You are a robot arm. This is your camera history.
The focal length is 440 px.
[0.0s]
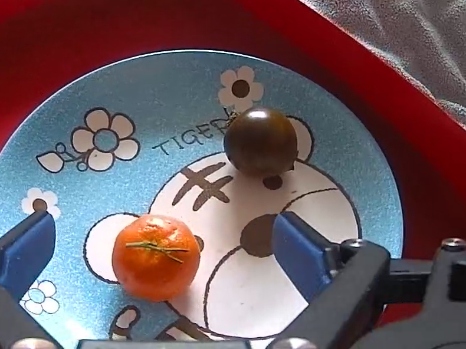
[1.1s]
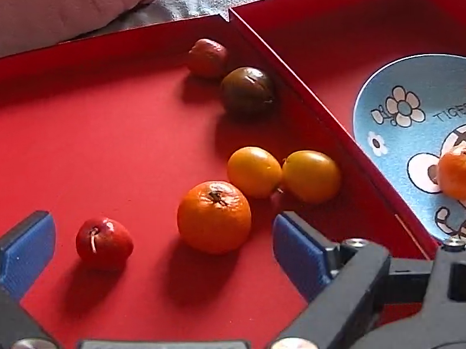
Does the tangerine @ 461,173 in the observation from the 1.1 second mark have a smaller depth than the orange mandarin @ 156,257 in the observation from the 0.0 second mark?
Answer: no
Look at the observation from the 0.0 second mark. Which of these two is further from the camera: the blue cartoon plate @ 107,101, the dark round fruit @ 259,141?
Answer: the blue cartoon plate
